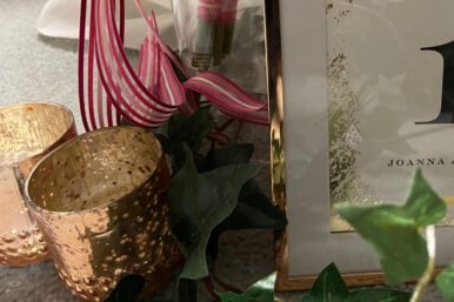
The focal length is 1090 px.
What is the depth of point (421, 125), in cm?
55.0
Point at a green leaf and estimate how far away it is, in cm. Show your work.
Pixel: (202, 207)
Endpoints: (180, 275), (217, 168)
Apparent size = sqrt((217 - 180)^2 + (275 - 168)^2) = 113 px
True size ≈ 5.7 cm
Distance = focal length * true size / apparent size = 1090 * 5.7 / 113 = 55.0 cm
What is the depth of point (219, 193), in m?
0.548
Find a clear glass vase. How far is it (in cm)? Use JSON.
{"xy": [222, 9], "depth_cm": 64.8}
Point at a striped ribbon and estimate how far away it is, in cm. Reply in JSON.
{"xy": [155, 58], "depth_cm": 67.3}
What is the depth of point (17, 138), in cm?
66.2
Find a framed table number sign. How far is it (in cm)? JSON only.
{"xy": [442, 28], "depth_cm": 52.9}
